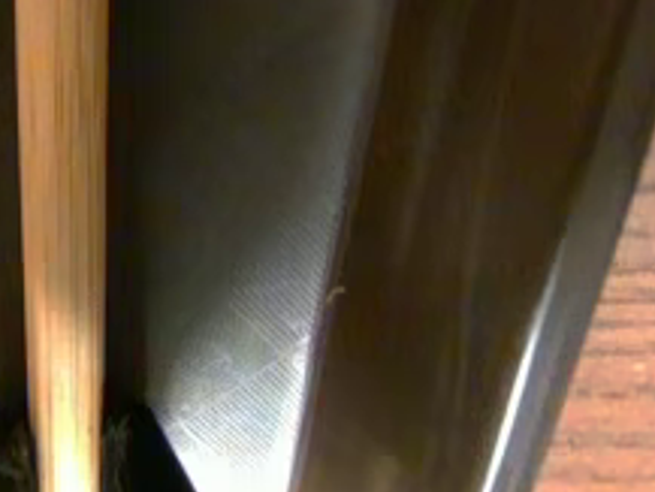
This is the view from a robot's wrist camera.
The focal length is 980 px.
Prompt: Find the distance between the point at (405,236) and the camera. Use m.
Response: 0.091 metres

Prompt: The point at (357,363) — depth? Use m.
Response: 0.098 metres

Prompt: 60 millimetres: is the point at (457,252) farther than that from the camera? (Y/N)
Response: Y

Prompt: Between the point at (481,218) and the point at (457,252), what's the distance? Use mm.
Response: 4 millimetres

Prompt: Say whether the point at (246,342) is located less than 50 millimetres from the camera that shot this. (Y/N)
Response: N

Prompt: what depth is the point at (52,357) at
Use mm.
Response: 87 millimetres

